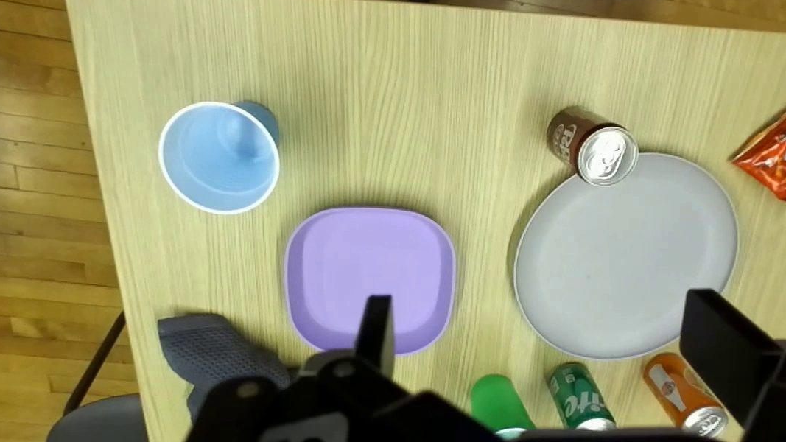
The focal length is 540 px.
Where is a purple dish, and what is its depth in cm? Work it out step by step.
Location: (370, 267)
Opposite edges: (284, 274), (454, 285)
Span in pixels = sqrt((454 - 284)**2 + (285 - 274)**2) = 170 px
Physical span ~ 18.9 cm
Distance = focal length * physical span / span in pixels = 540 * 18.9 / 170 = 60.0 cm
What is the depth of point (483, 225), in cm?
59.8
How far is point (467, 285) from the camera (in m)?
0.627
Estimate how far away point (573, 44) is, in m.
0.527
